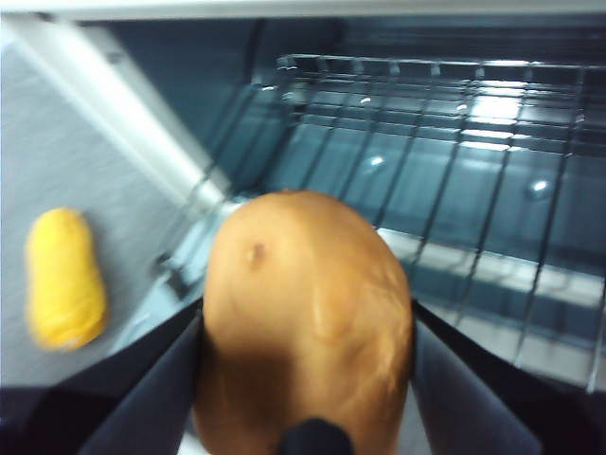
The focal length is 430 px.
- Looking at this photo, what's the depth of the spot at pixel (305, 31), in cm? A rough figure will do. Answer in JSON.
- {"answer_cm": 29}
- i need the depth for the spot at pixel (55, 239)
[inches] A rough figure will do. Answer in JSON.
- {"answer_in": 13}
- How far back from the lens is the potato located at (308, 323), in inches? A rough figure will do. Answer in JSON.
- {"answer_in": 4}
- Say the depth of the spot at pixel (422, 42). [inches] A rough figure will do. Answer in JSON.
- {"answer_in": 11}
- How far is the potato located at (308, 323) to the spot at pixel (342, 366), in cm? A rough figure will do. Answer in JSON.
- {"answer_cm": 1}
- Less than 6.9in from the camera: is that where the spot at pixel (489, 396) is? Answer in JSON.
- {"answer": true}
